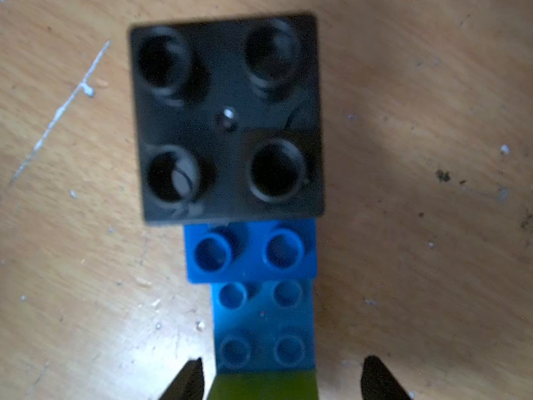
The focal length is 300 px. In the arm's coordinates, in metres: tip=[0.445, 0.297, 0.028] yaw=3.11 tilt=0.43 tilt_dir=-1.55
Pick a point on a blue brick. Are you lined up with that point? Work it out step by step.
Blue brick: at (262, 312)
Spot straight below the gripper: (275, 375)
Offset right in the picture ≈ -0.004 m
Offset up in the picture ≈ 0.023 m
Picture right, in the arm's axes = (cos(yaw), sin(yaw)) = (cos(3.11), sin(3.11)) = (-1.000, 0.032)
Picture up, in the arm's axes = (-sin(yaw), cos(yaw)) = (-0.032, -1.000)
Move = offset right · picture right + offset up · picture up = -0.004 · (-1.000, 0.032) + 0.023 · (-0.032, -1.000) = (0.003, -0.023) m
Goal = tip + move = (0.445, 0.297) + (0.003, -0.023) = (0.448, 0.274) m
Distance to move = √(0.003² + (-0.023)²) = 0.023 m
Lined up (within 0.02 m)? 0.023 ≥ 0.02, so no
